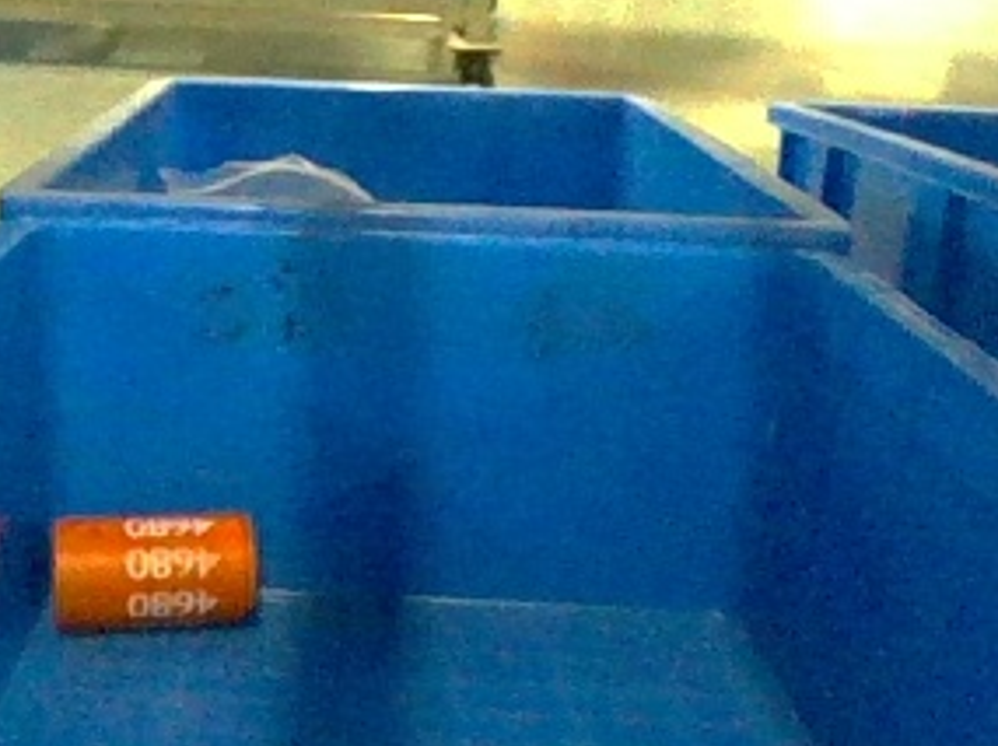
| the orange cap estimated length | 3.1 inches |
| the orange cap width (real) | 1.7 inches |
